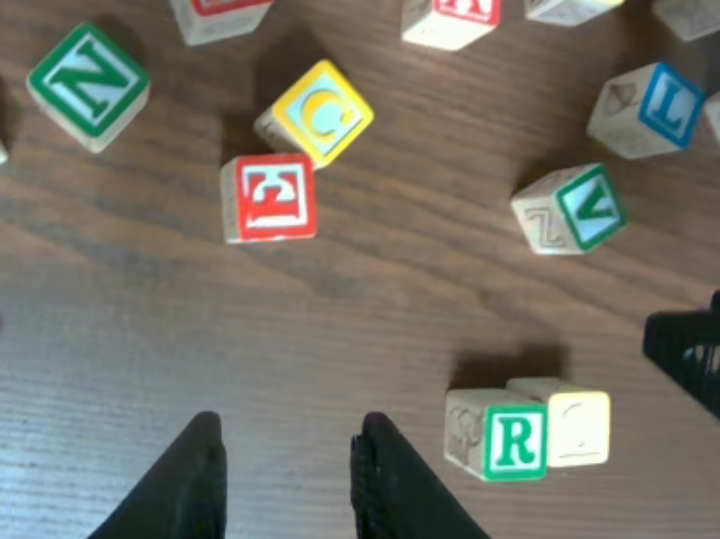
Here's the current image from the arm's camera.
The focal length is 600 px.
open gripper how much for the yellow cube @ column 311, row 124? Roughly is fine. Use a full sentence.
The breadth of the yellow cube @ column 311, row 124 is about 34 mm.
